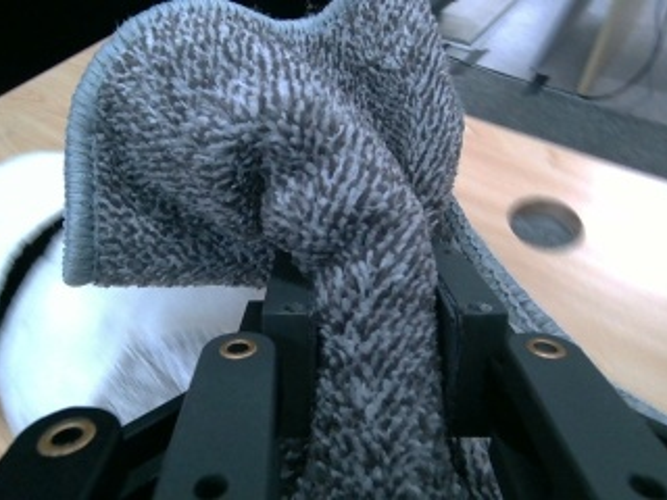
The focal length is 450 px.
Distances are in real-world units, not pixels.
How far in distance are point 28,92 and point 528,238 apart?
1.766ft

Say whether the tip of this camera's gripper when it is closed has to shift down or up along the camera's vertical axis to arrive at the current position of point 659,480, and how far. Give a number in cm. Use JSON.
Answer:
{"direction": "down", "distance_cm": 1.8}

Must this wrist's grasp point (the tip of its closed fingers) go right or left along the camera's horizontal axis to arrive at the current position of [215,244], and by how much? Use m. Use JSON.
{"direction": "left", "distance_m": 0.033}

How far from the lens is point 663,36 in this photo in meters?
1.522

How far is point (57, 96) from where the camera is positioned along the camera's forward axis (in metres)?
0.490

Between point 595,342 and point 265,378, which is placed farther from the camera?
point 595,342

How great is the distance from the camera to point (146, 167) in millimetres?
86

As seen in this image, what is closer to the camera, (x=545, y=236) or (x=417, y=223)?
(x=417, y=223)

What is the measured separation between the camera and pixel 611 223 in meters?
0.317

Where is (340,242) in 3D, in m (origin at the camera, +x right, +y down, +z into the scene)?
(0.001, -0.001, 0.079)

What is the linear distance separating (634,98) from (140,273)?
1678 millimetres

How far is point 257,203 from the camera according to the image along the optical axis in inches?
3.46

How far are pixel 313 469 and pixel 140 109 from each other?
0.070 meters

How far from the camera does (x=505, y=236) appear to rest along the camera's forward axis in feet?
1.045

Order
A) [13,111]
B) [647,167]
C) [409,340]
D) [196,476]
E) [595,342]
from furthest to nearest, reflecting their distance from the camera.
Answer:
1. [647,167]
2. [13,111]
3. [595,342]
4. [409,340]
5. [196,476]

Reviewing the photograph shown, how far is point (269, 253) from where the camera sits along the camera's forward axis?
3.97 inches

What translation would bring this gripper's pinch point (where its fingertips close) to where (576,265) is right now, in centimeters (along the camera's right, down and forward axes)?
(15.2, 0.4, 18.6)

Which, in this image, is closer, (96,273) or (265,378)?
(265,378)

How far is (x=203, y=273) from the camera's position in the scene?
0.104 metres

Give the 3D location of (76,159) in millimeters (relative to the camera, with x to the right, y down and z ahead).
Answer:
(-50, -18, 87)

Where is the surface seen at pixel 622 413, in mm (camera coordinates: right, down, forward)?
(37, 21, 58)

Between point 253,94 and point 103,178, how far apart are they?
35mm

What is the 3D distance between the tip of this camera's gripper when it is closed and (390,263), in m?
0.035

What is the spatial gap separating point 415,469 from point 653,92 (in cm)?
172.4

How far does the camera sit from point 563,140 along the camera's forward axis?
4.335ft

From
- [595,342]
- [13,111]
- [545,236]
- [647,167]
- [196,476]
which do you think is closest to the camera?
[196,476]

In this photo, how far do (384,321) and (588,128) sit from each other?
4.979ft
